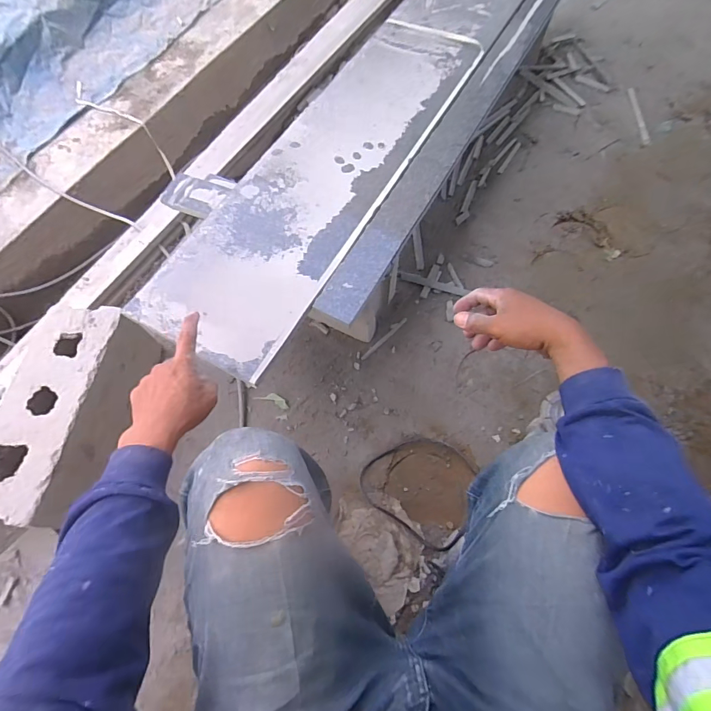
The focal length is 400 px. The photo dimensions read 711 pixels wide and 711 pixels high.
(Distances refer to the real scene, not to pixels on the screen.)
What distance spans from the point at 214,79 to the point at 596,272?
1392 millimetres

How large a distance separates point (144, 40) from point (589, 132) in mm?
1516

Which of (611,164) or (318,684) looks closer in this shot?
(318,684)

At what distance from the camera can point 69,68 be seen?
1323mm

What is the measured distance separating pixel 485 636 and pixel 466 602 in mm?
34

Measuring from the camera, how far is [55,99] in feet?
4.169

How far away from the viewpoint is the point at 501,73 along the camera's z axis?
956 millimetres

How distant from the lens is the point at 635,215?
1053 millimetres

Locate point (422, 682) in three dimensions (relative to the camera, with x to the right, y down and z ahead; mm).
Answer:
(66, 322, 397)

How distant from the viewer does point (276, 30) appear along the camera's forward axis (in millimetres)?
1557

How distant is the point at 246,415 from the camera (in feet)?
2.796

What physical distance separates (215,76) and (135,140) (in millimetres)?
393

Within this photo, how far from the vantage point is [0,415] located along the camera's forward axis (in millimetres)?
680

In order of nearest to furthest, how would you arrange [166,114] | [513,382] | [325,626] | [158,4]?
[325,626]
[513,382]
[166,114]
[158,4]

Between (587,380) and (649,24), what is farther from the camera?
(649,24)

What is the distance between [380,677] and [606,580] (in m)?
0.238

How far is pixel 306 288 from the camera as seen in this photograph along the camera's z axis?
0.687 meters

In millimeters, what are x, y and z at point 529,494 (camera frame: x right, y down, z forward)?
(288, 230, 666)

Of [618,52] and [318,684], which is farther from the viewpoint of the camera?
[618,52]

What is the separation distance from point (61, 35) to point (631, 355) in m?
2.015

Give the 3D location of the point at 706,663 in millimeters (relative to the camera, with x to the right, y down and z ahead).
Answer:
(230, 202, 264)

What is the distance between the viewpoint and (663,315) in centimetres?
101.2

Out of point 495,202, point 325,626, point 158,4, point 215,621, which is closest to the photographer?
point 215,621
